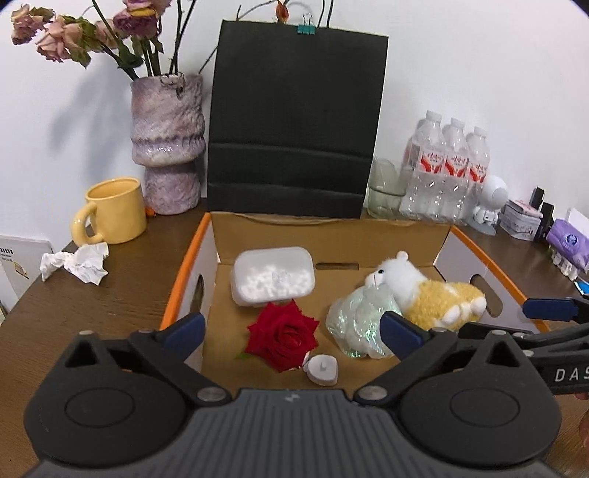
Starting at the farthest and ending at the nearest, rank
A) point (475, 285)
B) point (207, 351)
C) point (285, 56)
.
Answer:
point (285, 56) → point (475, 285) → point (207, 351)

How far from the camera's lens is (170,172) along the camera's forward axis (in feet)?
1.368

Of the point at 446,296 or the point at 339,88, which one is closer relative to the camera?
the point at 446,296

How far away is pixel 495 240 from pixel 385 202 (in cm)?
29.5

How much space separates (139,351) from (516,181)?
2.704 ft

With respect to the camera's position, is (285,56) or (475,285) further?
(285,56)

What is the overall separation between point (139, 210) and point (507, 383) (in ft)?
1.482

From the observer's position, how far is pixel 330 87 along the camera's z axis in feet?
1.164

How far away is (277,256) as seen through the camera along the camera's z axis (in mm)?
224

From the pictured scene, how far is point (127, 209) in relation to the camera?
350 mm

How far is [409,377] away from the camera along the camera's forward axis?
0.215 feet

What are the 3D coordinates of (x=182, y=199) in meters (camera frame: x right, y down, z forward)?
(-0.195, -0.082, 0.450)

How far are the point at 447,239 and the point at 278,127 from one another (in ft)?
0.983

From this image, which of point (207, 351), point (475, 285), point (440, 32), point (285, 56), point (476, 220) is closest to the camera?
point (207, 351)

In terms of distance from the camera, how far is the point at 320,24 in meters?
0.383

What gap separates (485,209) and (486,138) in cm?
16.9

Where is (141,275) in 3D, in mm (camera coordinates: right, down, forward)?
(-191, 37, 308)

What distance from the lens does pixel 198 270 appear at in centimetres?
24.5

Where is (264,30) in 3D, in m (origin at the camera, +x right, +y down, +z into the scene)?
(-0.042, -0.319, 0.312)

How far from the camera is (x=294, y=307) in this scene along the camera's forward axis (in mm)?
227

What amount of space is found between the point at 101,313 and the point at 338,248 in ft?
0.975

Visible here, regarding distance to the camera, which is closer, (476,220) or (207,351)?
(207,351)

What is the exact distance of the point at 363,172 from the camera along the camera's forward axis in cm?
41.7
